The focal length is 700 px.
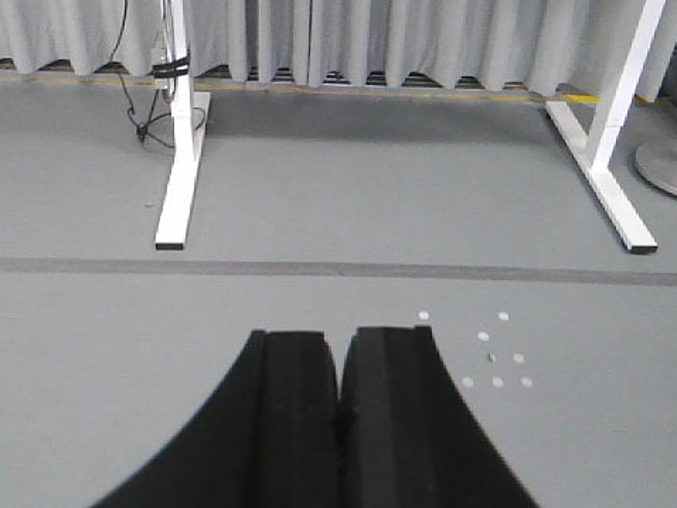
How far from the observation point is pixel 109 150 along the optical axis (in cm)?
174.0

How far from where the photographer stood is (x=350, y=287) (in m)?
1.416

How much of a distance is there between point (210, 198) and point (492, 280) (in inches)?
26.15

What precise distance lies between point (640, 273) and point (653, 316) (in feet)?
0.413

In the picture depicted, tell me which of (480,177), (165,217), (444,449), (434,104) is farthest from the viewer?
(434,104)

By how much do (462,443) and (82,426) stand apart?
1.134 meters

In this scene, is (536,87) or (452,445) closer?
(452,445)

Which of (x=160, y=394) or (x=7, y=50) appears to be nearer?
(x=160, y=394)

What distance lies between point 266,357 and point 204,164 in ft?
5.478

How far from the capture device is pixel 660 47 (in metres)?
2.007

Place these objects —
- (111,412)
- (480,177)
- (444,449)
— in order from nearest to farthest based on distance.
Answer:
(444,449), (111,412), (480,177)

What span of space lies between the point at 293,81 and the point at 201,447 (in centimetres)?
202.1

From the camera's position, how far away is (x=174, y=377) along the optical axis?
121.2cm

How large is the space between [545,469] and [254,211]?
32.22 inches

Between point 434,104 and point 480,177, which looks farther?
point 434,104

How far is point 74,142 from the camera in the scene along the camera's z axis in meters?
1.759

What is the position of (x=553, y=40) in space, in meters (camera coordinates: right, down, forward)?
(0.622, -0.621, 1.987)

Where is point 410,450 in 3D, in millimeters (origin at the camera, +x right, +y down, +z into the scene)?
(10, 28, 101)

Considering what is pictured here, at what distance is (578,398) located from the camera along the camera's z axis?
1.238 meters

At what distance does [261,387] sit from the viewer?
11.2 cm

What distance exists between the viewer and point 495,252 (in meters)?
1.531

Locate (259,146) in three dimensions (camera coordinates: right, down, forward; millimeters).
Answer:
(-206, -282, 1806)

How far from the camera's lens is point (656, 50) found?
79.32 inches
